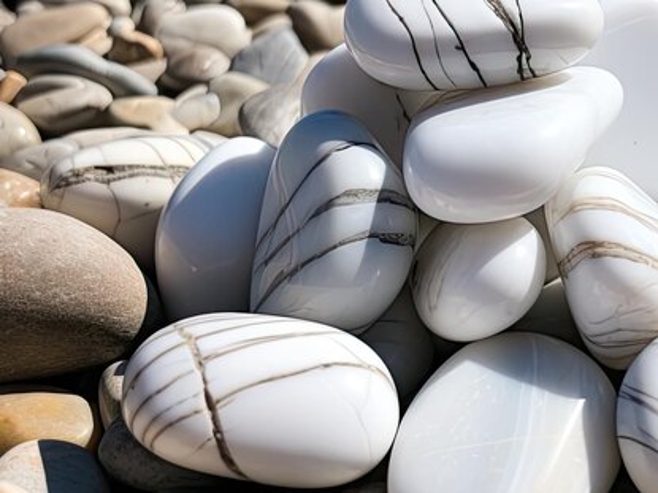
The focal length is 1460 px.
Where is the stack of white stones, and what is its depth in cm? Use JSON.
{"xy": [511, 268], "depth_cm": 41.2}
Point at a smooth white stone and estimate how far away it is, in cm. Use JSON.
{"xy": [260, 400], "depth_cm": 38.8}
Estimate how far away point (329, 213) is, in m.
0.415
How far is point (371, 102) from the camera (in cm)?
47.9
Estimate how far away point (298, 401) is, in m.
0.389
